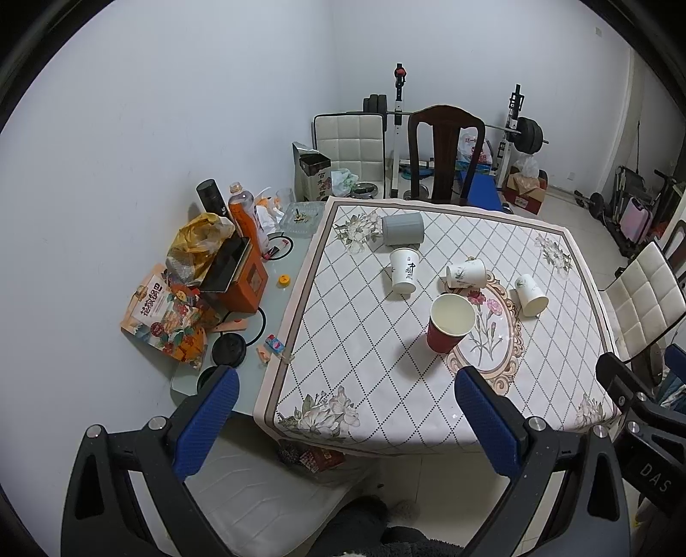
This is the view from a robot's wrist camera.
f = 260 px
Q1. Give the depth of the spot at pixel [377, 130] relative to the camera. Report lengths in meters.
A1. It's 1.291 m away.

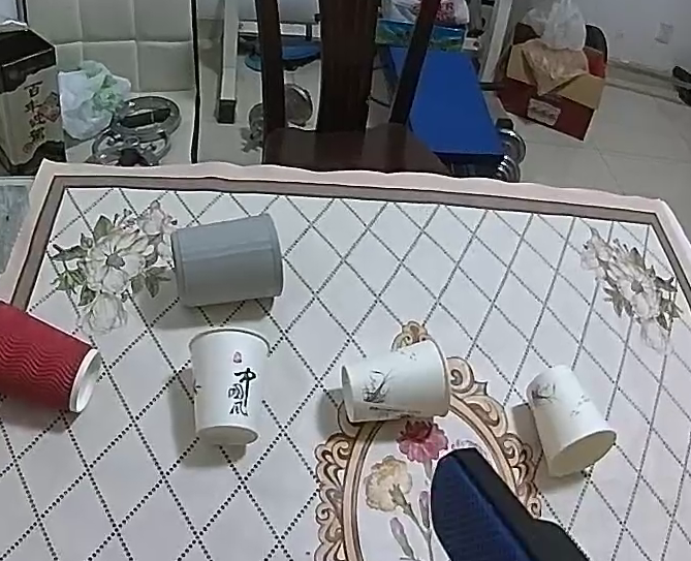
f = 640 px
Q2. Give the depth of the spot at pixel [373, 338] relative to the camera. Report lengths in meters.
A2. It's 0.662 m away.

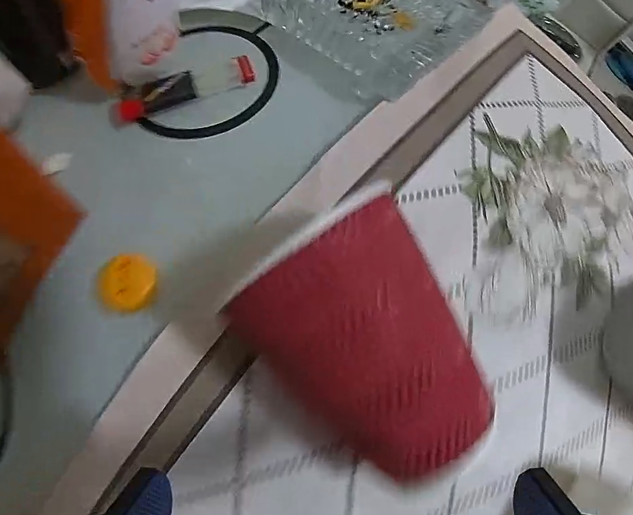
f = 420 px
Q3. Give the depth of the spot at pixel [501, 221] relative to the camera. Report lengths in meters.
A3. It's 0.242 m away.

